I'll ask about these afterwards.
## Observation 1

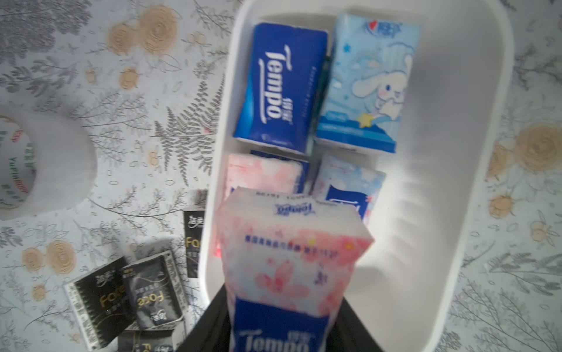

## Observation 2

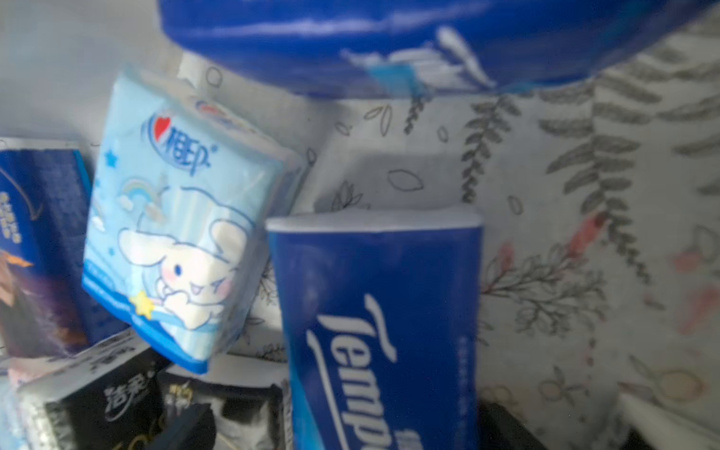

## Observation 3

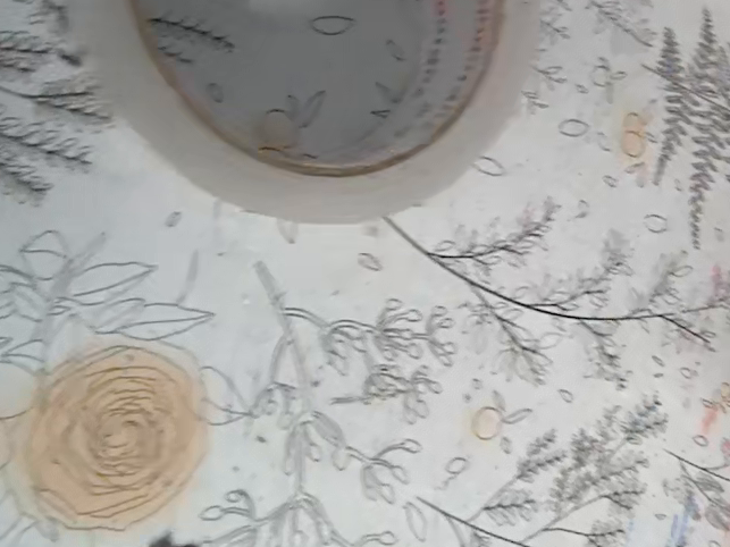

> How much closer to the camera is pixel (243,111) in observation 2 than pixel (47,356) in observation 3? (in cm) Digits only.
8.4
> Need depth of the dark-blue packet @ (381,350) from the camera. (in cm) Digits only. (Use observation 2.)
7.1
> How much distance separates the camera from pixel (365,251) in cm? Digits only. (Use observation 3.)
21.1
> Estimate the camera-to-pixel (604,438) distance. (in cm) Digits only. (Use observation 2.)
8.1
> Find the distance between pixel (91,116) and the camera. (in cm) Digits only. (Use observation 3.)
18.5
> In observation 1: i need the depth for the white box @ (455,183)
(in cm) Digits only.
12.9
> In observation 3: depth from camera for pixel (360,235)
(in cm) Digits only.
21.0
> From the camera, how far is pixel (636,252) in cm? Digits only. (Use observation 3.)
24.2
